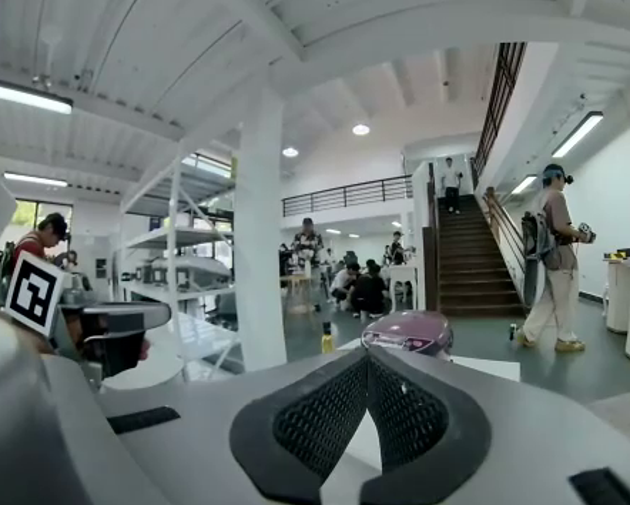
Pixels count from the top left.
[request] What's the distance from my viewpoint to the rice cooker?
[reply] The rice cooker sits about 0.5 m away.
[request] Which lies at a shorter distance from the camera: the point at (535, 110) or the staircase?
[reply] That's the point at (535, 110).
[request] I'm trying to figure out if the point at (435, 111) or the point at (195, 149) is closer to the camera. Which?
[reply] Going with the point at (195, 149).
